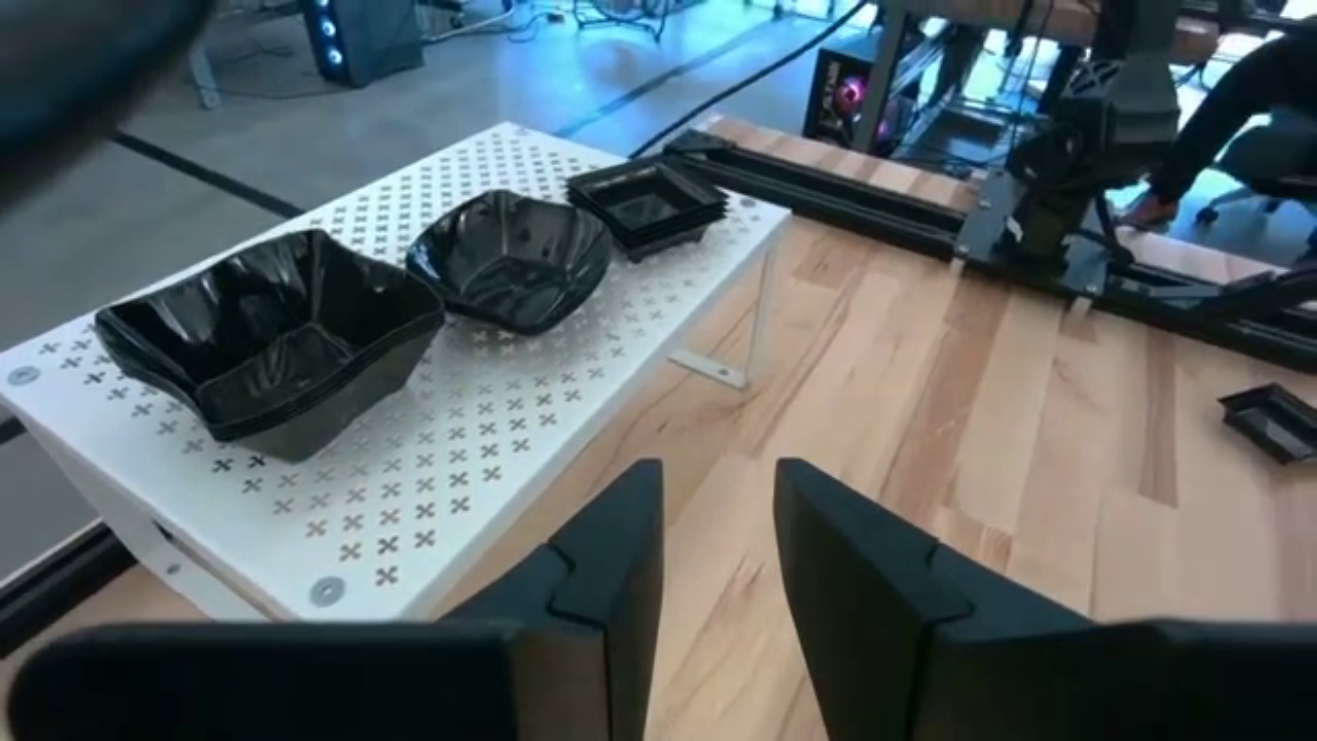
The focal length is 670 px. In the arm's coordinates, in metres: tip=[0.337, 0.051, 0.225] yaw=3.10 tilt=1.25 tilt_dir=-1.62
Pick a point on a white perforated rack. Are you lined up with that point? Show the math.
White perforated rack: pixel (340, 536)
Spot straight below the gripper: below the image
Gap right in the image ≈ -0.111 m
Gap up in the image ≈ 0.060 m
Image right, in the arm's axes = (cos(yaw), sin(yaw)) = (cos(3.10), sin(3.10)) = (-0.999, 0.042)
Image up, in the arm's axes = (-sin(yaw), cos(yaw)) = (-0.042, -0.999)
Move = gap right × image right + gap up × image up = -0.111 × (-0.999, 0.042) + 0.060 × (-0.042, -0.999) = (0.108, -0.065) m
New position = tip + move = (0.337, 0.051) + (0.108, -0.065) = (0.445, -0.014) m
Length of the move = √(0.108² + (-0.065)²) = 0.126 m
Lined up (within 0.02 m)? 0.126 ≥ 0.02, so no
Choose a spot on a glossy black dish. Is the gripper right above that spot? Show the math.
Glossy black dish: pixel (285, 336)
Spot straight below the gripper: below the image
Gap right in the image ≈ -0.161 m
Gap up in the image ≈ 0.146 m
Image right, in the arm's axes = (cos(yaw), sin(yaw)) = (cos(3.10), sin(3.10)) = (-0.999, 0.042)
Image up, in the arm's axes = (-sin(yaw), cos(yaw)) = (-0.042, -0.999)
Move = gap right × image right + gap up × image up = -0.161 × (-0.999, 0.042) + 0.146 × (-0.042, -0.999) = (0.155, -0.153) m
New position = tip + move = (0.337, 0.051) + (0.155, -0.153) = (0.492, -0.102) m
Length of the move = √(0.155² + (-0.153)²) = 0.218 m
Lined up (within 0.02 m)? 0.218 ≥ 0.02, so no
